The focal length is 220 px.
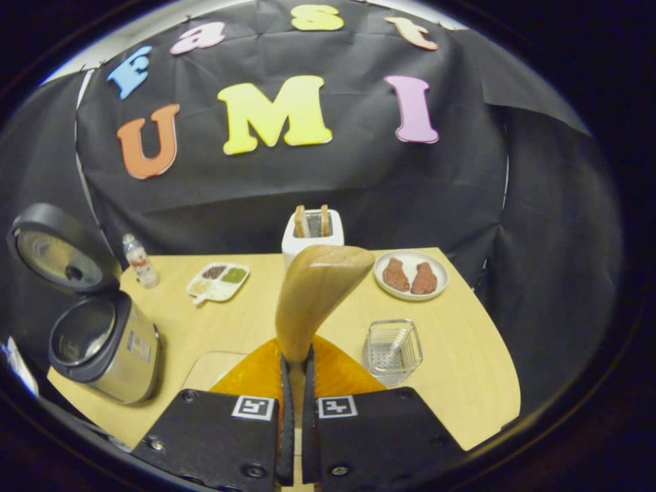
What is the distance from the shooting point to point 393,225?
77.0 cm

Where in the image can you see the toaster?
(311, 235)

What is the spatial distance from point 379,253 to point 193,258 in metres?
0.616

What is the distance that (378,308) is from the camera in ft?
1.464

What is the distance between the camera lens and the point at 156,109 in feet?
1.491

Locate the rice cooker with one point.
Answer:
[105,345]

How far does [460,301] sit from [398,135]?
587mm

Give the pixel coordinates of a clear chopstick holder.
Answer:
[392,349]

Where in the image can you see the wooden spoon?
(316,294)

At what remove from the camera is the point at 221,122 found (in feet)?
1.811

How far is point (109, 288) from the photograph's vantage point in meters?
0.234

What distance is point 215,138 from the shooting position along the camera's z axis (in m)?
0.574

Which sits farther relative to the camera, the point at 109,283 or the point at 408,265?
the point at 408,265

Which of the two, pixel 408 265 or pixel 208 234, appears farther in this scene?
pixel 208 234

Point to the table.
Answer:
(470, 382)

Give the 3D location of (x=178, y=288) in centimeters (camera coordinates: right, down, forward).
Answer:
(-42.0, 13.6, 50.8)

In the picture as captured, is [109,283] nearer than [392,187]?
Yes

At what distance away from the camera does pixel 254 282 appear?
0.541m

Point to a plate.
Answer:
[411, 275]

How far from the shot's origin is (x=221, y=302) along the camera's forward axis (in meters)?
0.468

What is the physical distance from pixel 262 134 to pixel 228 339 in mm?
660

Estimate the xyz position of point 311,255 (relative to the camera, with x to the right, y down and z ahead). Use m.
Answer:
(-0.006, 0.004, 0.086)

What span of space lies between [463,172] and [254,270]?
843 mm
